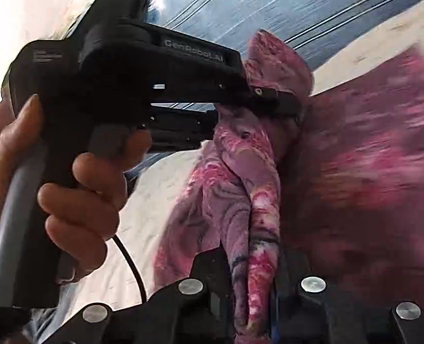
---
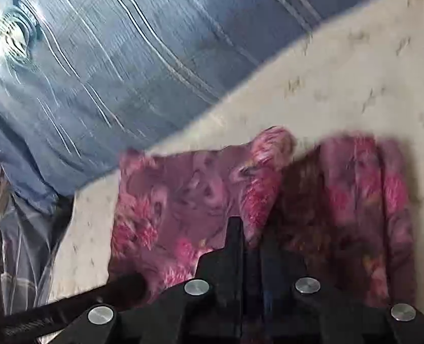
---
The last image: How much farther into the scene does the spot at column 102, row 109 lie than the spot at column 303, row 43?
197 mm.
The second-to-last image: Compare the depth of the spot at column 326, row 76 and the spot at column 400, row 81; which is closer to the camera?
The spot at column 400, row 81.
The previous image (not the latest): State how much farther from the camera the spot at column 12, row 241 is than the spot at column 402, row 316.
71 mm.
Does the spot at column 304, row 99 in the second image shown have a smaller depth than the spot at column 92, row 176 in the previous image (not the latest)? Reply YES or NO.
NO.
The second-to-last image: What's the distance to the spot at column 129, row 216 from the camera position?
634 mm.
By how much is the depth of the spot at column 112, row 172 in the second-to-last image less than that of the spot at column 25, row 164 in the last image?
505 mm.
